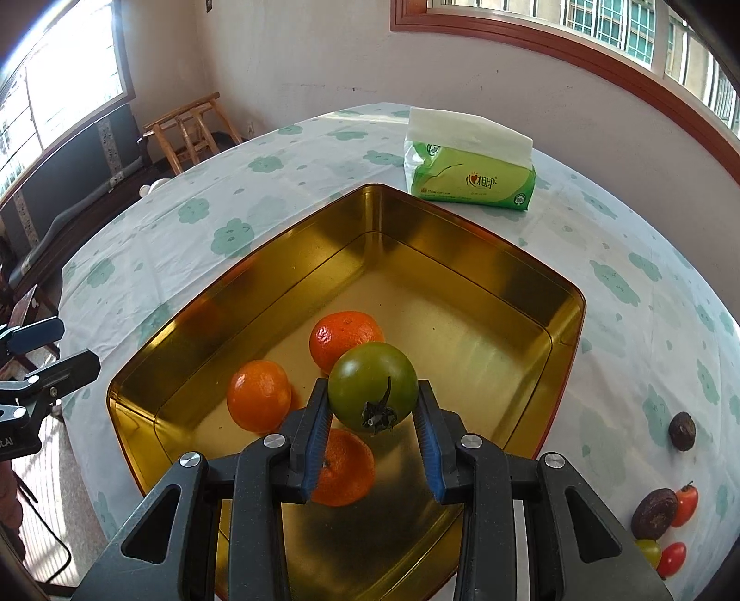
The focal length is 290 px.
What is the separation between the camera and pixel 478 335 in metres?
0.18

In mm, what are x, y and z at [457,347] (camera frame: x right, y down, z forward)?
(55, 22, 176)

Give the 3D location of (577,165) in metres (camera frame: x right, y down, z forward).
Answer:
(0.510, -0.365, 0.493)

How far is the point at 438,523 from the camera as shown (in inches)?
4.48

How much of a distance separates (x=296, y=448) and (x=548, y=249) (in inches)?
10.71

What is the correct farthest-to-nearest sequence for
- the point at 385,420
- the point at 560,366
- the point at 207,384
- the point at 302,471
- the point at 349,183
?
the point at 349,183 → the point at 207,384 → the point at 560,366 → the point at 385,420 → the point at 302,471

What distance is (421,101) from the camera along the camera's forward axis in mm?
708

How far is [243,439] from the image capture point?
14.0 cm

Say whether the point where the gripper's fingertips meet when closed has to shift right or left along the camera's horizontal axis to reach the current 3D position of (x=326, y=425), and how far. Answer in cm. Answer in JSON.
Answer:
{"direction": "left", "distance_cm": 1.8}

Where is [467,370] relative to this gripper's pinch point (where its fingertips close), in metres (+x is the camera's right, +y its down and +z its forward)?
(0.059, -0.001, 0.037)

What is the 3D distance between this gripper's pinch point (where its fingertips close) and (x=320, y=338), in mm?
40

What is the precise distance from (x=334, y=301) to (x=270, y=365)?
0.235 ft

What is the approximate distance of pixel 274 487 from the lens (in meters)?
0.06

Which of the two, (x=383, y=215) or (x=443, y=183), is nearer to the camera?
(x=383, y=215)

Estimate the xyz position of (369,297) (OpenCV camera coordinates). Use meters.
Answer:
(-0.001, -0.011, 0.199)

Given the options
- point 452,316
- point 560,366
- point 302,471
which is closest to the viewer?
point 302,471

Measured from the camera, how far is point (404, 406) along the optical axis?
0.329 feet

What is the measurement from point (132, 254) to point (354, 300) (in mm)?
281

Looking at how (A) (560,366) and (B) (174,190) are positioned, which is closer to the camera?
(A) (560,366)

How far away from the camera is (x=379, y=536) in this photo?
0.11 m

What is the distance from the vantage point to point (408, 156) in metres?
0.26

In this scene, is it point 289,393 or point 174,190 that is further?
point 174,190

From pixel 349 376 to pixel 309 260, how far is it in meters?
0.12

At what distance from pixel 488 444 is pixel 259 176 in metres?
0.37

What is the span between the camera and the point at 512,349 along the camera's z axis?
0.568 ft

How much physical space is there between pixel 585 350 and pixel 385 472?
0.557 ft

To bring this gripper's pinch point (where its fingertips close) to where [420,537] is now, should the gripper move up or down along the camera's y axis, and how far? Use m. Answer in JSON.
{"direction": "down", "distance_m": 0.078}
